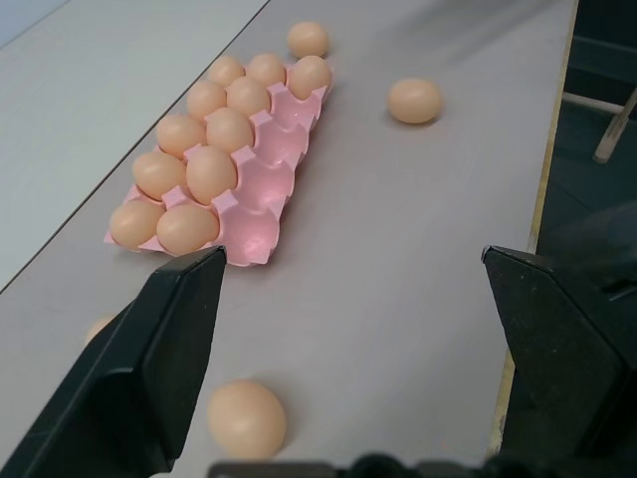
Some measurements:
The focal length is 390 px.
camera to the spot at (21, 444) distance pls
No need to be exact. 5cm
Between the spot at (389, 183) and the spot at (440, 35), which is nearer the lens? The spot at (389, 183)
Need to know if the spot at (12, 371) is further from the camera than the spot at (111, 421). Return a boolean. True
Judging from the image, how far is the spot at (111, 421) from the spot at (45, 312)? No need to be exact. 30cm
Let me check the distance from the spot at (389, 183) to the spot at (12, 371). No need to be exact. 31cm
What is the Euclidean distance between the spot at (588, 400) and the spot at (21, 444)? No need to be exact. 9cm
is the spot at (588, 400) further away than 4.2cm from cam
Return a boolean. True
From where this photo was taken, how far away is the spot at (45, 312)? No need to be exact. 30cm
